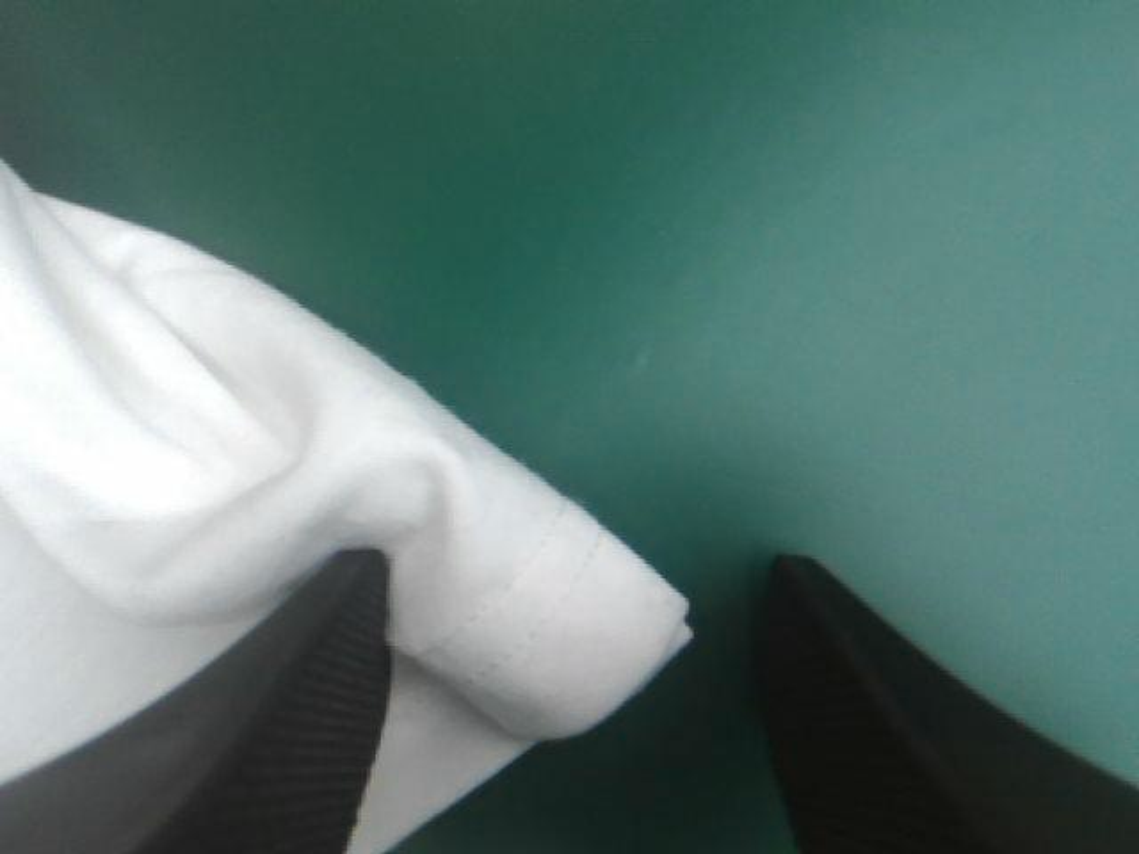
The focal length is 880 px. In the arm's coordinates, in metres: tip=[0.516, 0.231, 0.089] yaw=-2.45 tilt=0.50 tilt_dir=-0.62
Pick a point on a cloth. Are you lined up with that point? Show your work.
Cloth: at (203, 440)
Where the gripper would land: (576, 616)
Offset right in the image ≈ -0.051 m
Offset up in the image ≈ 0.023 m
Image right, in the arm's axes = (cos(yaw), sin(yaw)) = (cos(-2.45), sin(-2.45)) = (-0.770, -0.638)
Image up, in the arm's axes = (-sin(yaw), cos(yaw)) = (0.638, -0.770)
Move = offset right · image right + offset up · image up = -0.051 · (-0.770, -0.638) + 0.023 · (0.638, -0.770) = (0.054, 0.015) m
Goal = tip + move = (0.516, 0.231) + (0.054, 0.015) = (0.570, 0.246) m
Length of the move = √(0.054² + 0.015²) = 0.056 m
Lined up (within 0.02 m)? 0.056 ≥ 0.02, so no
